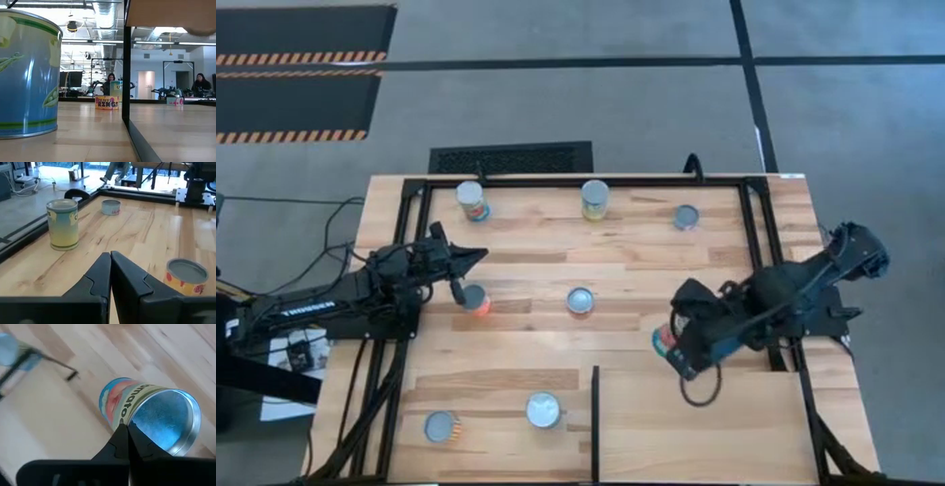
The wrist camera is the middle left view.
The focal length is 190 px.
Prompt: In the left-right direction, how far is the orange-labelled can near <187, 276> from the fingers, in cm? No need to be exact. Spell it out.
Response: Fourteen centimetres right

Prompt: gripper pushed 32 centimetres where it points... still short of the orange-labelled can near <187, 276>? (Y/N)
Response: N

